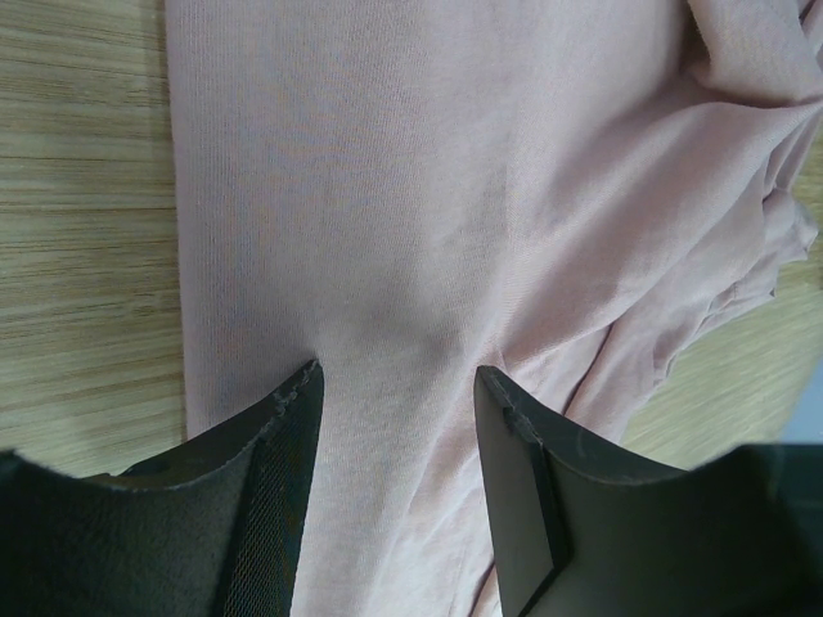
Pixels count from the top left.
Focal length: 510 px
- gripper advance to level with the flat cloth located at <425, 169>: 3.8 cm
